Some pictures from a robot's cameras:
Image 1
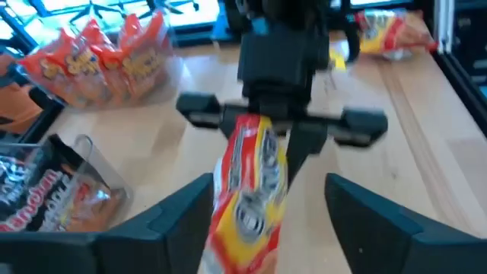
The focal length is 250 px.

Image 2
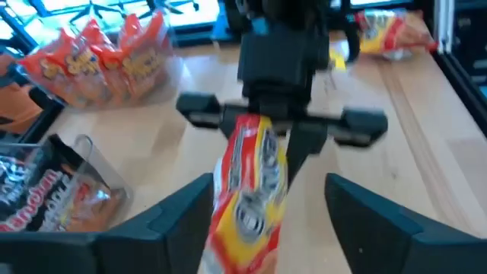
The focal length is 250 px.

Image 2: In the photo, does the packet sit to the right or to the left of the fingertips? left
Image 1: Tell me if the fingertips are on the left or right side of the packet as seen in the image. right
